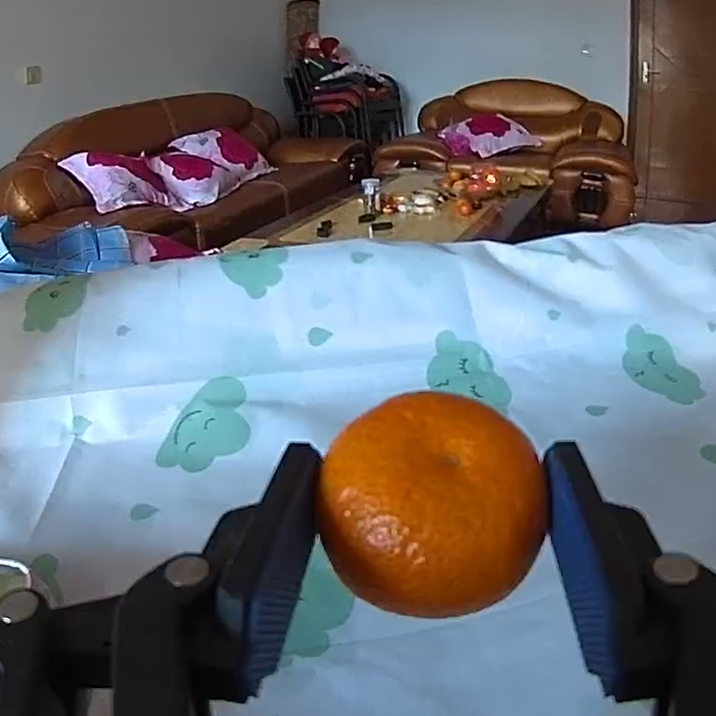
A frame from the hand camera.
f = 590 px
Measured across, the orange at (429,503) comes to 4.3 cm.
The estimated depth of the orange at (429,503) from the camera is 9.8 cm.
